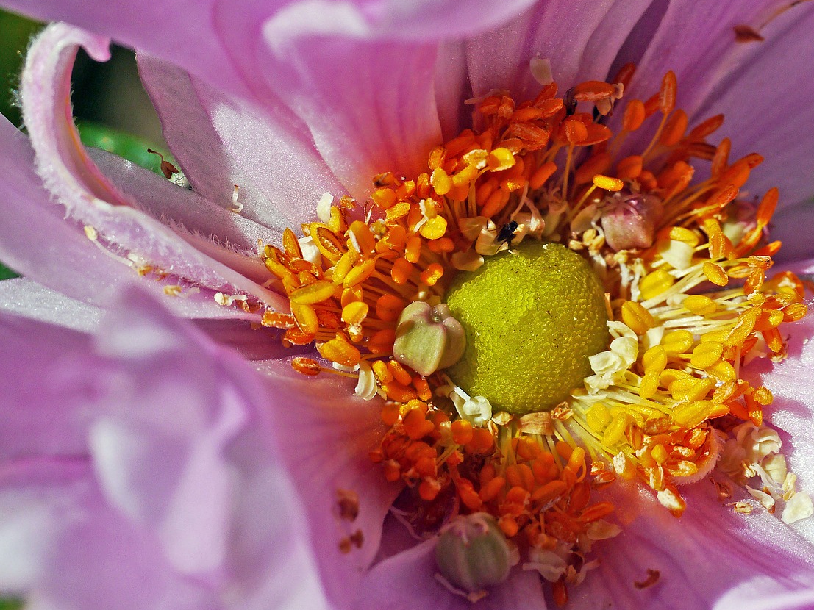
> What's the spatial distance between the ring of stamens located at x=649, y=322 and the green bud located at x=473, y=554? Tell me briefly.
Around 1.6 centimeters.
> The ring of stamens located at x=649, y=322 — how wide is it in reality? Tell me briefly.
Roughly 2.5 centimeters.
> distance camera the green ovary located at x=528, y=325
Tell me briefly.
Close to 7.6 centimeters.
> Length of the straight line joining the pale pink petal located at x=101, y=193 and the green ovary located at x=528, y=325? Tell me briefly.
2.1 centimeters or so.
